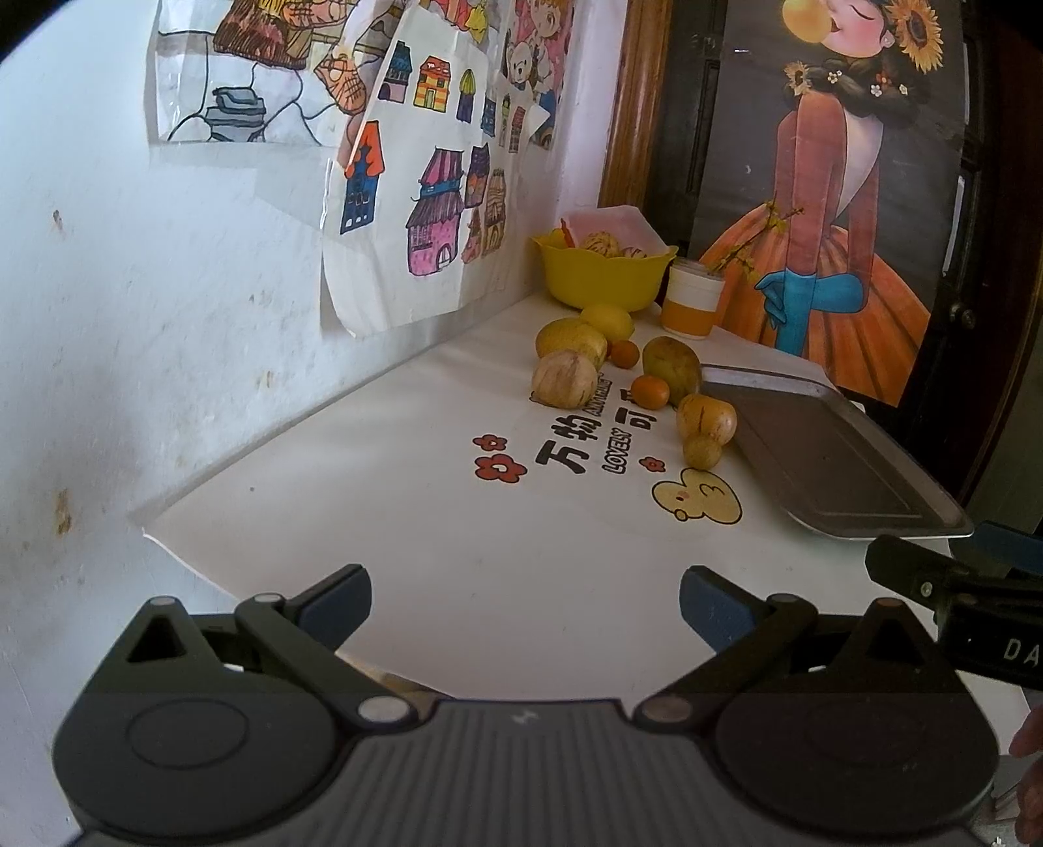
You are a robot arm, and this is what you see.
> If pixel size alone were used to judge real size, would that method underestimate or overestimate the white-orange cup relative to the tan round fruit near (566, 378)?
underestimate
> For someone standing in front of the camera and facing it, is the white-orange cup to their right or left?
left
